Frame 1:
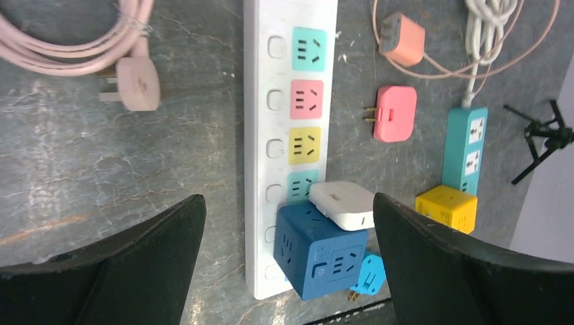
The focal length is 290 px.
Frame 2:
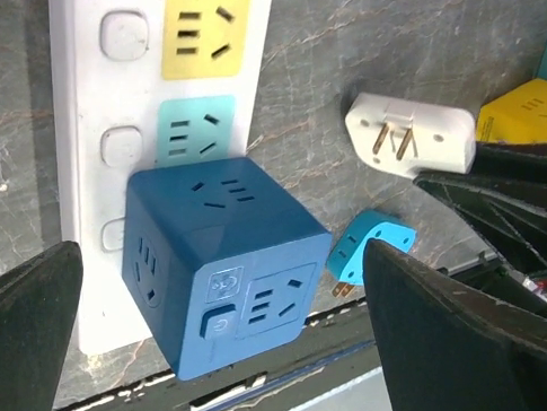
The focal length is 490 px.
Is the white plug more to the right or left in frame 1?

left

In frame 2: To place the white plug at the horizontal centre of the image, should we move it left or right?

left

